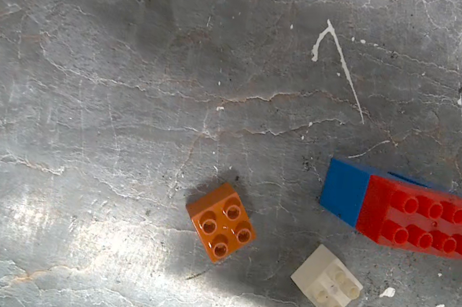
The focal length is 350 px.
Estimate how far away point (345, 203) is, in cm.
21.4
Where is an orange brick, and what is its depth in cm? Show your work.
Pixel: (219, 217)
Endpoints: (197, 234), (245, 211)
Span in pixels = sqrt((245 - 197)**2 + (234 - 211)**2) = 53 px
Physical span ~ 3.0 cm
Depth = focal length * physical span / span in pixels = 350 * 3.0 / 53 = 19.8 cm
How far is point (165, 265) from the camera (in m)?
0.227
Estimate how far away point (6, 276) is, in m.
0.210
